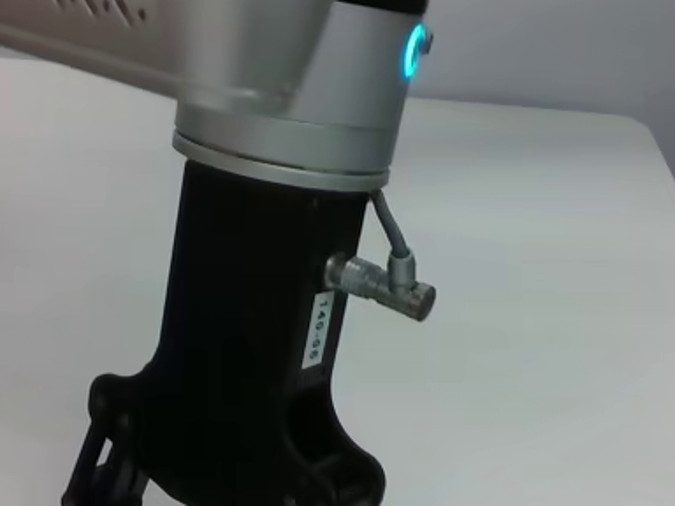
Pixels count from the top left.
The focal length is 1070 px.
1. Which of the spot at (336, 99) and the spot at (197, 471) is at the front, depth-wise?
Between the spot at (336, 99) and the spot at (197, 471), the lens is nearest to the spot at (336, 99).
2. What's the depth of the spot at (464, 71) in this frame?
Along the camera's viewing axis, the spot at (464, 71) is 842 mm out.
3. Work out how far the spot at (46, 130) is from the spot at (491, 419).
The Euclidean distance from the spot at (46, 130) to the spot at (491, 419) measures 395 mm.
